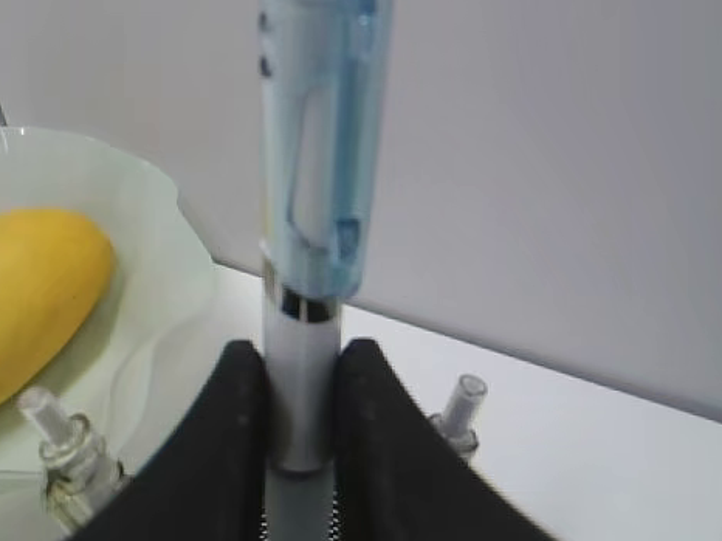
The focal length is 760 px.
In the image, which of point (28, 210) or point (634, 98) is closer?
point (634, 98)

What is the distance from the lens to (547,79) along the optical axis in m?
0.226

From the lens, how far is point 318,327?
0.097 metres

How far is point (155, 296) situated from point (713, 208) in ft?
0.649

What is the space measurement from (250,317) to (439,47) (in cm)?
14.8

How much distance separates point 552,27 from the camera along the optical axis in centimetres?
21.5

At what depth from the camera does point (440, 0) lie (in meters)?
0.222

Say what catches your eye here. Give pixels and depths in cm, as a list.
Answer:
- pen (312, 210): 8.5 cm

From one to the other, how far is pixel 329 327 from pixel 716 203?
17.6 centimetres

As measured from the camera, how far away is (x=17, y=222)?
0.286 meters

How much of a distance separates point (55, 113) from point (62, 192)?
0.114ft

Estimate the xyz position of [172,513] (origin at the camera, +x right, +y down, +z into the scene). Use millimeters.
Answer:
(-18, 24, 74)

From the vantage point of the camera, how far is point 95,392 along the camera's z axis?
0.957 feet

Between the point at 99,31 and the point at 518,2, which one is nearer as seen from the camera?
the point at 518,2

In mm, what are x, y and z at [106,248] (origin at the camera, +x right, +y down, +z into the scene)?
(-104, -9, 306)

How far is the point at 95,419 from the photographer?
10.98 inches

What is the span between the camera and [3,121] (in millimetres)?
346

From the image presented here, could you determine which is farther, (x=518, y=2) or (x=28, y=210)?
(x=28, y=210)
